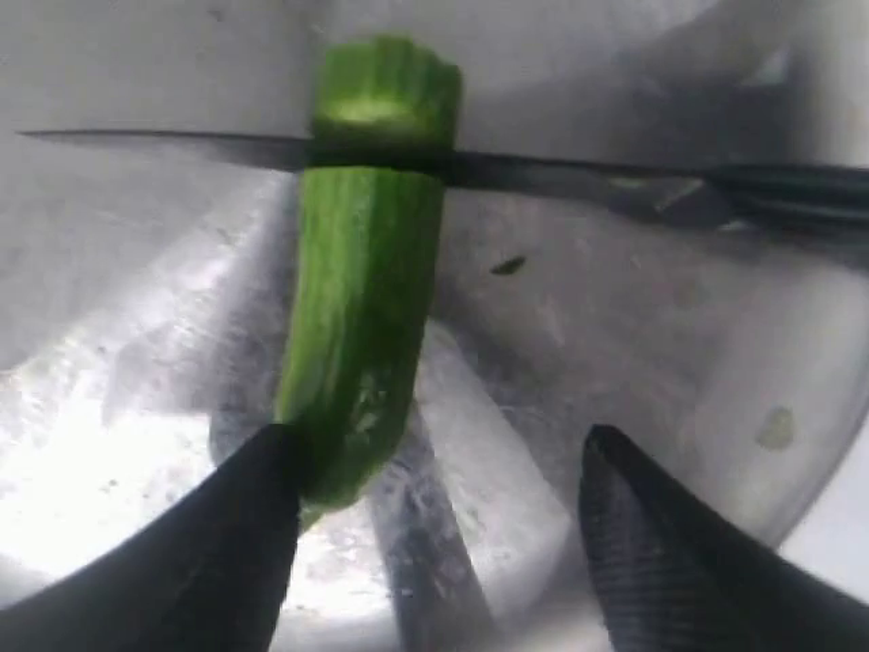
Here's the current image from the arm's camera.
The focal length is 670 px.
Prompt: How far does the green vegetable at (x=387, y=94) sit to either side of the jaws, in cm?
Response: Left: 0.9 cm.

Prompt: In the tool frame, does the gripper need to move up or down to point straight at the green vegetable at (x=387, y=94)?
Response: Up.

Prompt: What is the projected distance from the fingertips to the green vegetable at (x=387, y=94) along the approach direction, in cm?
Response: ~1.6 cm.

